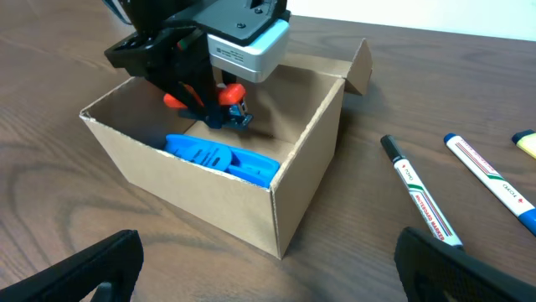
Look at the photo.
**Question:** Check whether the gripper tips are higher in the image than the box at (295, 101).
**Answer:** No.

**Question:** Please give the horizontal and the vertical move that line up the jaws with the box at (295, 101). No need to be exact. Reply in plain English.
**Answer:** Getting the TCP in line with the box at (295, 101) takes 29 mm to the right and 1 mm up.

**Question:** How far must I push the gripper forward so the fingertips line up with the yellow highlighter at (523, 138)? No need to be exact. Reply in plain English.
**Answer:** The axial distance from the jaws to the yellow highlighter at (523, 138) is 191 mm.

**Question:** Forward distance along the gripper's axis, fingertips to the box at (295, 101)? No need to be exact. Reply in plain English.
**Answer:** The approach-axis offset between the TCP and the box at (295, 101) is 200 mm.

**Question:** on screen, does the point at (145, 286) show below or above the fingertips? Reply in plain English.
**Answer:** The point at (145, 286) appears below the fingertips in the photo.

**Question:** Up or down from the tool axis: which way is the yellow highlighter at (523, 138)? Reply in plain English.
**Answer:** For pointing at the yellow highlighter at (523, 138), the required vertical shift in the tool frame is down.

